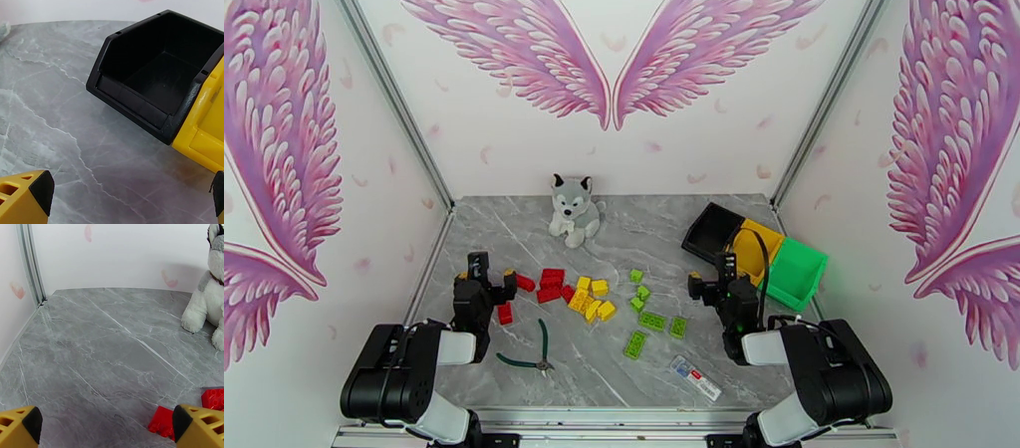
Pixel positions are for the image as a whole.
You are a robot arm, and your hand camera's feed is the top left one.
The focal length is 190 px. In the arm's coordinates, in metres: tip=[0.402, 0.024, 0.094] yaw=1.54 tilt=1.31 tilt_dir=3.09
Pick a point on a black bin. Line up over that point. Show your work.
Black bin: at (163, 70)
Going straight down, the gripper lands at: (129, 212)
Offset right in the image ≈ 0.054 m
Offset up in the image ≈ 0.206 m
Image right, in the arm's axes = (cos(yaw), sin(yaw)) = (cos(1.54), sin(1.54)) = (0.031, 1.000)
Image up, in the arm's axes = (-sin(yaw), cos(yaw)) = (-1.000, 0.031)
Move = offset right × image right + offset up × image up = 0.054 × (0.031, 1.000) + 0.206 × (-1.000, 0.031) = (-0.204, 0.060) m
Target = tip + move = (0.402, 0.024) + (-0.204, 0.060) = (0.198, 0.084) m
Distance to move = √((-0.204)² + 0.060²) = 0.213 m
Lined up to begin with (within 0.02 m)? 0.213 ≥ 0.02, so no
